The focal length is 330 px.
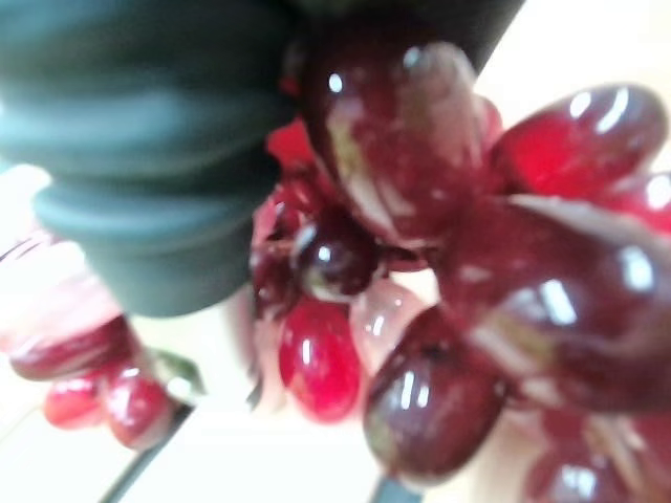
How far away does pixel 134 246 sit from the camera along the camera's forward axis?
61mm

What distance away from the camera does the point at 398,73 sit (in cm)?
6.7

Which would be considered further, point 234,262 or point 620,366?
point 234,262

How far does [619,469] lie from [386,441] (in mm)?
42

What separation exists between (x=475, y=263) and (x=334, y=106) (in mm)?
42

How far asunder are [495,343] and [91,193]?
0.260 ft

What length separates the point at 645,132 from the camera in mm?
79

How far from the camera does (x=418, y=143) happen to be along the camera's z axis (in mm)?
72

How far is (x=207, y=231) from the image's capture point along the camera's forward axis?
61 mm

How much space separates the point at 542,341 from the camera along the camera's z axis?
5.2 cm

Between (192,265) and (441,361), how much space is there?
55mm

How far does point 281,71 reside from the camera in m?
0.061

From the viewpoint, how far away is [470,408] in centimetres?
6.6

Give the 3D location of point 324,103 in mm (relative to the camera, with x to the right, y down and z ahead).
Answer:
(1, -34, 69)

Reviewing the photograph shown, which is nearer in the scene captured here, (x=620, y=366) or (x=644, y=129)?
(x=620, y=366)

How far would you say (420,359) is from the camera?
69 mm

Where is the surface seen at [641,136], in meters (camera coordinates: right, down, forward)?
(0.079, -0.032, 0.080)

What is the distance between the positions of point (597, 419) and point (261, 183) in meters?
0.074

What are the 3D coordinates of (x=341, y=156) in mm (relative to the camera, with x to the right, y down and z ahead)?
(5, -24, 73)

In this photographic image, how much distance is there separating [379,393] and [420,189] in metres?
0.046

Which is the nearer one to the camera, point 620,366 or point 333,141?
point 620,366
